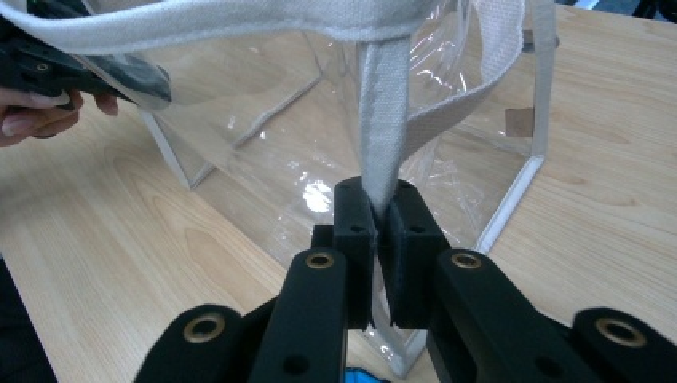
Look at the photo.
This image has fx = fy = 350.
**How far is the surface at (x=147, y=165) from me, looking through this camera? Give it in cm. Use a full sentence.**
Relative to the camera, the surface at (x=147, y=165) sits at a depth of 35.8 cm.

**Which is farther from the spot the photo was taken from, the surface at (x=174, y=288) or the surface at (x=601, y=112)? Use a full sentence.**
Of the pair the surface at (x=174, y=288) and the surface at (x=601, y=112), the one farther out is the surface at (x=601, y=112).

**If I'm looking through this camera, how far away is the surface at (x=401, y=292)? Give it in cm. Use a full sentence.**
The photo places the surface at (x=401, y=292) at a depth of 8.1 cm.

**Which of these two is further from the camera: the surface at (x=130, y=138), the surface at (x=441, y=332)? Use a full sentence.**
Seen from the camera, of the surface at (x=130, y=138) and the surface at (x=441, y=332) the further one is the surface at (x=130, y=138).

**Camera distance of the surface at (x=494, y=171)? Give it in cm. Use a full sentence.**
From the viewpoint of this photo, the surface at (x=494, y=171) is 28.4 cm away.

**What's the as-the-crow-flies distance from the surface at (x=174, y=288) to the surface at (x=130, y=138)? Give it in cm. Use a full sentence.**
The surface at (x=130, y=138) lies at a distance from the surface at (x=174, y=288) of about 21.8 cm.

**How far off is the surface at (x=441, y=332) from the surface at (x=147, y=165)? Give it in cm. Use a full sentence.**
From the surface at (x=147, y=165) to the surface at (x=441, y=332) it is 36.3 cm.

